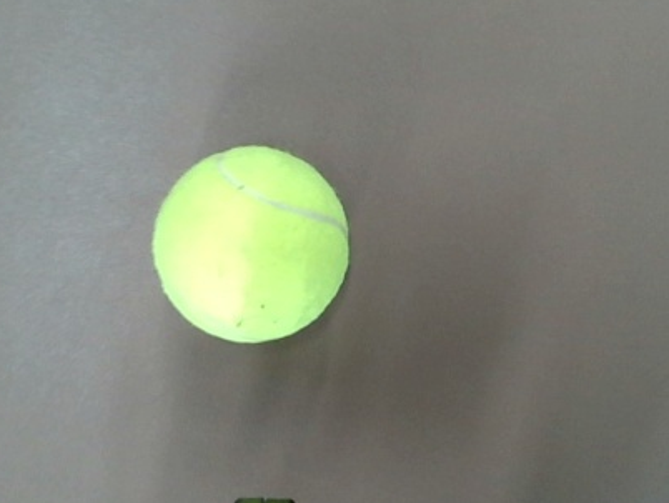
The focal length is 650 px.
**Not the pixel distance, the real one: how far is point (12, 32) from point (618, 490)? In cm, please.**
It comes to 30.8 centimetres.

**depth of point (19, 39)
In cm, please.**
Close to 23.2 centimetres.

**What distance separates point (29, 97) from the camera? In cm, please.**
23.3 centimetres or so.

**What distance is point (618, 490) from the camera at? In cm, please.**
Depth: 28.3 centimetres.

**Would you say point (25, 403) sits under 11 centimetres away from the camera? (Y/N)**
N

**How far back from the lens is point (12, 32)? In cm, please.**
Estimated at 23.2 centimetres.

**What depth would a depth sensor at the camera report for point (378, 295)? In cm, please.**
Somewhere near 26.0 centimetres.

